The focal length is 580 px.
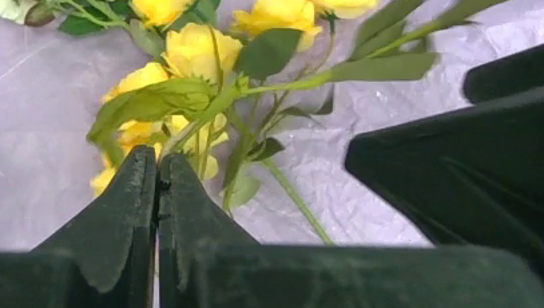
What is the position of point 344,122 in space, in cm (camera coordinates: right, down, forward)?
(5.3, -2.5, 46.5)

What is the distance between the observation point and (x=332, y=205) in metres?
0.46

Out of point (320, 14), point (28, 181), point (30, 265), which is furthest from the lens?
point (320, 14)

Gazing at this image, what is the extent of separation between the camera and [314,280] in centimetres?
3.5

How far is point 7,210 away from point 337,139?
25.8 cm

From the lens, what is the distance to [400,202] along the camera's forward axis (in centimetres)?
18.5

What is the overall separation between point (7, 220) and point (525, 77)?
1.149 ft

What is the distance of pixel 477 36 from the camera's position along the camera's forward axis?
0.47 m

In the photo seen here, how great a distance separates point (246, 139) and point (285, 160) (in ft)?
0.14

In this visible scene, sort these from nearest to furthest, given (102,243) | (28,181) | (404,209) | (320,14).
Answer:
1. (102,243)
2. (404,209)
3. (28,181)
4. (320,14)

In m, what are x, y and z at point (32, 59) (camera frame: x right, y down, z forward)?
(-0.189, -0.074, 0.428)

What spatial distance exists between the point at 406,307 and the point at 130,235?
0.199 ft

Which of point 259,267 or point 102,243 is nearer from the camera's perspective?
point 259,267

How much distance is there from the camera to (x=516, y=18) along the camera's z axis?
18.74 inches

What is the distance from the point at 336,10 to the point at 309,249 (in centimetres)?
42.5

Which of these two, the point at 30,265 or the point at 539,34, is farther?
the point at 539,34

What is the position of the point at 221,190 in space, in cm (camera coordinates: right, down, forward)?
(-3.8, 2.6, 42.4)

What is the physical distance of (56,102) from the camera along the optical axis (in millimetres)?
427

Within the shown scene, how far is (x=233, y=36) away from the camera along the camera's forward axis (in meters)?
0.41

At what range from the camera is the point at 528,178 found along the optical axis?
15.6 centimetres

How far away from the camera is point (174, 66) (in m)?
0.40

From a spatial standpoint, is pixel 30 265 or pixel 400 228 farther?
pixel 400 228

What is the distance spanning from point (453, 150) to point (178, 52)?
25.7cm
